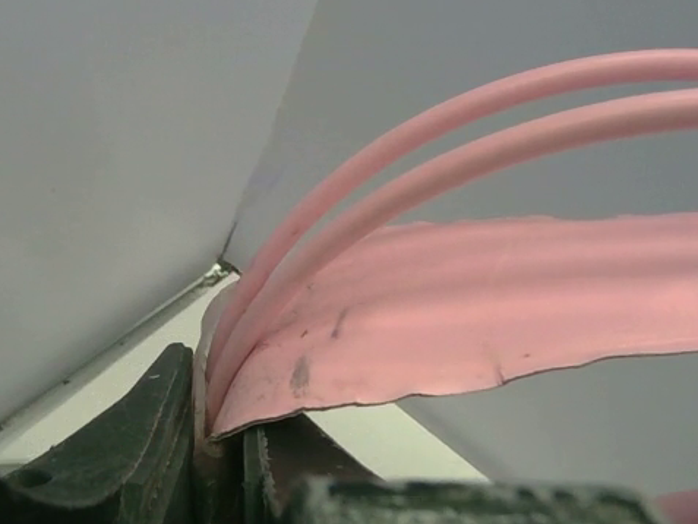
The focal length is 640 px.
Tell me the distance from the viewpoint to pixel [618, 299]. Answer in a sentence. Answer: Measured from the camera, pixel [618, 299] is 3.8 in away.
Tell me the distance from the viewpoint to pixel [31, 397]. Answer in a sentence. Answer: Measured from the camera, pixel [31, 397] is 24.0 in away.
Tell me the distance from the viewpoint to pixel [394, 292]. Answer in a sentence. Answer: Measured from the camera, pixel [394, 292] is 4.1 in away.
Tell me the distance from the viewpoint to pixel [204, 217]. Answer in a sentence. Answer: Measured from the camera, pixel [204, 217] is 28.8 in away.
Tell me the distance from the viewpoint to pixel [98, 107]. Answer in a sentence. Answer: Measured from the camera, pixel [98, 107] is 17.4 in away.
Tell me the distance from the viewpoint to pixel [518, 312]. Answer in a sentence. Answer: Measured from the camera, pixel [518, 312] is 3.8 in away.
